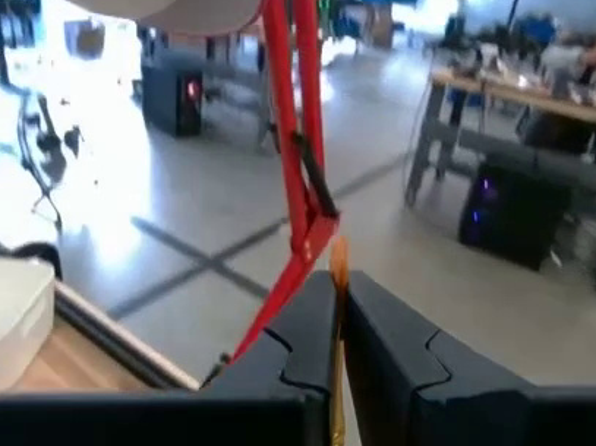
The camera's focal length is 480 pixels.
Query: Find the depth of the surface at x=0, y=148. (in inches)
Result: ~117.7 in
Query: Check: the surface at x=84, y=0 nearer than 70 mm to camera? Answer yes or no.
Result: no
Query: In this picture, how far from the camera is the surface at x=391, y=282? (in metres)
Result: ~2.237 m
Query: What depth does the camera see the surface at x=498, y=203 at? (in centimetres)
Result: ~245.3 cm
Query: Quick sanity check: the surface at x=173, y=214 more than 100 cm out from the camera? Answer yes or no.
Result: yes
